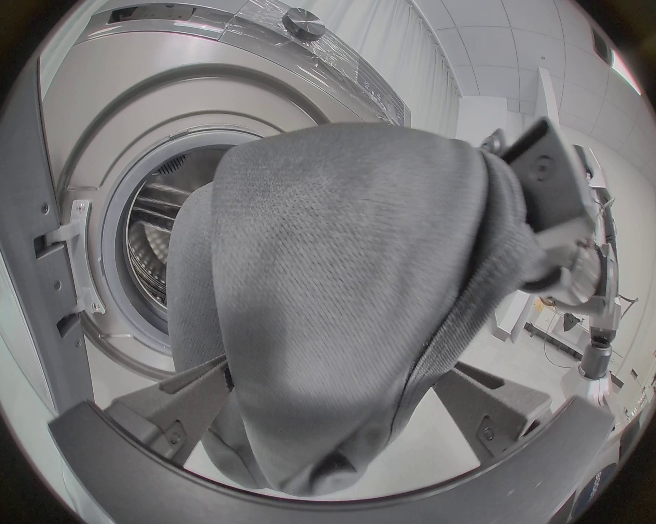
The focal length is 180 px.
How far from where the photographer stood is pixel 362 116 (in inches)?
8.95

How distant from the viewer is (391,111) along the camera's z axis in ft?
0.818

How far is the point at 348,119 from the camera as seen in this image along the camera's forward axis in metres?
0.218

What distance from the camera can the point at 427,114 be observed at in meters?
1.231

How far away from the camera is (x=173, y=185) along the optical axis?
316 millimetres

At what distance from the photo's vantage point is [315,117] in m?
0.195

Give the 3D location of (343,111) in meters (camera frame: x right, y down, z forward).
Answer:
(0.022, -0.216, 0.207)

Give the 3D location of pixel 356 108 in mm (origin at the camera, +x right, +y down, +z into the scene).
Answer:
(44, -234, 216)

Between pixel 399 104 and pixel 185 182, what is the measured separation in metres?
0.502

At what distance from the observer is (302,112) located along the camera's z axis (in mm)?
184

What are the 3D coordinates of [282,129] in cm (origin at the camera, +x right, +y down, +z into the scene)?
(-5.6, -16.3, 18.3)

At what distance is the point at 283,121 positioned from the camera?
17.9cm

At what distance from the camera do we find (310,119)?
0.195m
